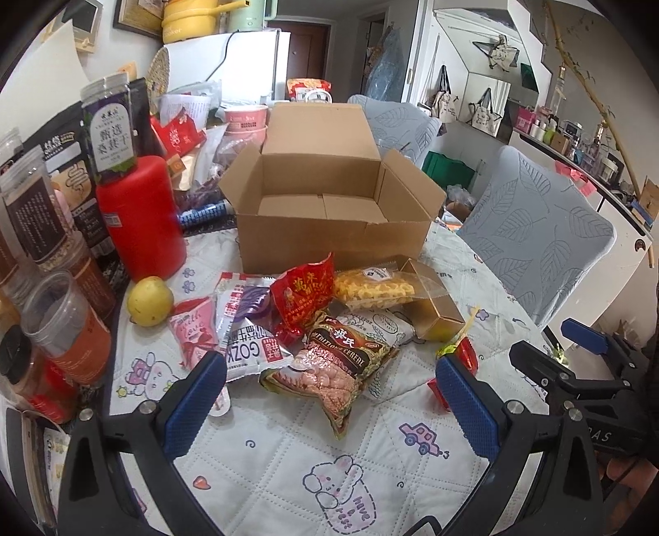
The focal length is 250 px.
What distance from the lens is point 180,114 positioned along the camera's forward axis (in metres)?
0.400

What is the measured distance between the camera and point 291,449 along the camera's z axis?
174 mm

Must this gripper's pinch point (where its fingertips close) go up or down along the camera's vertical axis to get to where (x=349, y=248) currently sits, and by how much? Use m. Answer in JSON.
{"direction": "up", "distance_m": 0.071}

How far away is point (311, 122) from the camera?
0.479 meters

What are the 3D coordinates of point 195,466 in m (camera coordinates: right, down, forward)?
(-0.111, 0.157, 0.146)

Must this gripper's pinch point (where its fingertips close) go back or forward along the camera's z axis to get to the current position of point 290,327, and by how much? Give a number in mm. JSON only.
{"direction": "forward", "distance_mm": 94}

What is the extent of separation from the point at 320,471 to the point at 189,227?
0.394 m

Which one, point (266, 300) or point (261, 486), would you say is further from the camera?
point (266, 300)

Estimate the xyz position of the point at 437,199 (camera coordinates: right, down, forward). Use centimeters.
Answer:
(13.7, -10.0, 28.5)

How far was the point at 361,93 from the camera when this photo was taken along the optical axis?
2.290m

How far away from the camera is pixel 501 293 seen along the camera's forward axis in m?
0.336

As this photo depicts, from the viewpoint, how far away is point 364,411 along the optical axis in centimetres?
20.5

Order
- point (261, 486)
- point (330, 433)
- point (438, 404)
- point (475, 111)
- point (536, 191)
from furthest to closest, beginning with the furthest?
point (475, 111) > point (536, 191) > point (438, 404) > point (330, 433) > point (261, 486)

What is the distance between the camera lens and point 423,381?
22.7 centimetres

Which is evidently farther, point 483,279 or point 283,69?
point 283,69

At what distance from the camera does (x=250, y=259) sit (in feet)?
0.964

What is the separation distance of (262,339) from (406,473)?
0.173 m

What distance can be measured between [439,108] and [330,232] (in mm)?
2020

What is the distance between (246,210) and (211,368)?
0.261m

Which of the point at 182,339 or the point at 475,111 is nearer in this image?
the point at 182,339

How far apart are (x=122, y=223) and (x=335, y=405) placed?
0.282m

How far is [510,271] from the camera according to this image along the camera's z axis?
563 mm

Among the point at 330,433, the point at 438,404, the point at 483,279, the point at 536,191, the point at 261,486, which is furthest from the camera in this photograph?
the point at 536,191

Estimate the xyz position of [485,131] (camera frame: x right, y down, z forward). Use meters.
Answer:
(1.504, -1.415, 1.771)

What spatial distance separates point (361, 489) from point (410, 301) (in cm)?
18.6

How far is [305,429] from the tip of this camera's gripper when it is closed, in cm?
11.2

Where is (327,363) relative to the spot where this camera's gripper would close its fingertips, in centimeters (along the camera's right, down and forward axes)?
(-0.1, 2.4, 4.1)
